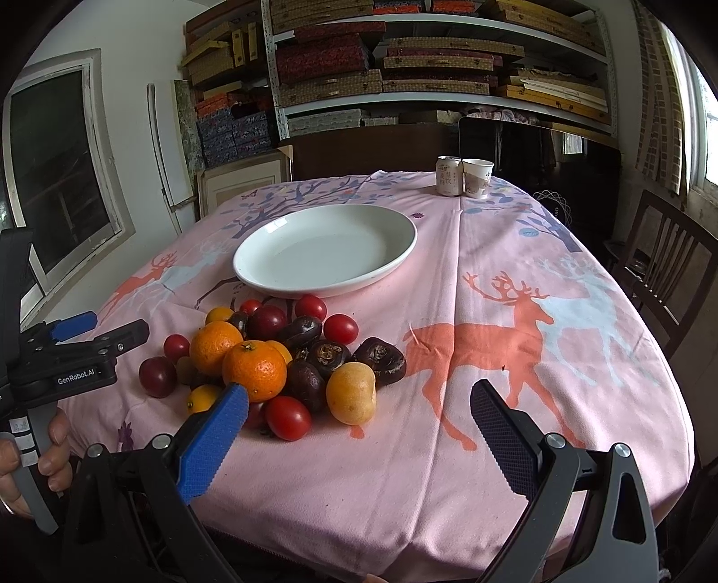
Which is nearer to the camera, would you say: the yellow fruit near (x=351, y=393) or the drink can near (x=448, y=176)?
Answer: The yellow fruit, by the look of it.
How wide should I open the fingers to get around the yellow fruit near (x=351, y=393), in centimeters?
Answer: About 3.3 cm.
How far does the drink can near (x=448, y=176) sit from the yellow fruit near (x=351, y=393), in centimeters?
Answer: They're about 55.6 cm apart.
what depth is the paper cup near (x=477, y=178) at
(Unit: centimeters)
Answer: The depth is 52.6 cm.
